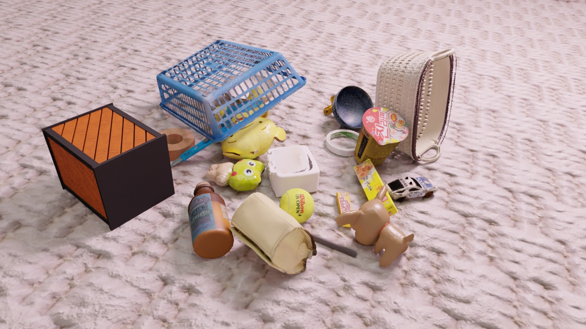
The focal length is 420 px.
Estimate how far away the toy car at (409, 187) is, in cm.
86.4
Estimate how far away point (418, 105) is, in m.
0.890
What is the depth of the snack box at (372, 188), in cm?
84.8
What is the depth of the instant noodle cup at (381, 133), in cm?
91.6
